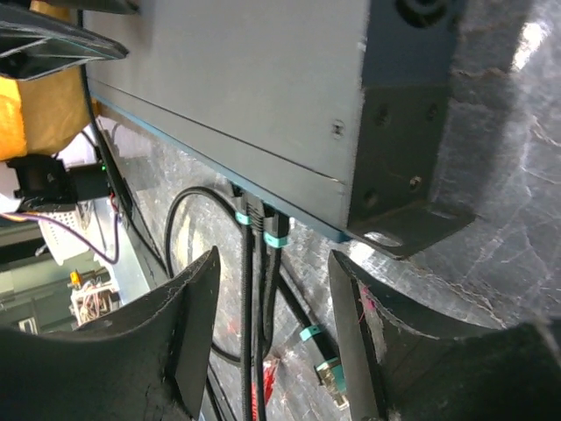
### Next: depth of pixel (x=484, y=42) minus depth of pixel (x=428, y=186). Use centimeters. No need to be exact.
-2 cm

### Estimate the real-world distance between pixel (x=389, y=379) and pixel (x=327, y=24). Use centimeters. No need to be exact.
9 cm

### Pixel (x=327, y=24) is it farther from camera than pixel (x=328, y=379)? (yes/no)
No

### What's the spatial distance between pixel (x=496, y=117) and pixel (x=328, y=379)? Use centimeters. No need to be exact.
15 cm

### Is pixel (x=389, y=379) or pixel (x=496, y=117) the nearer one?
Pixel (x=389, y=379)

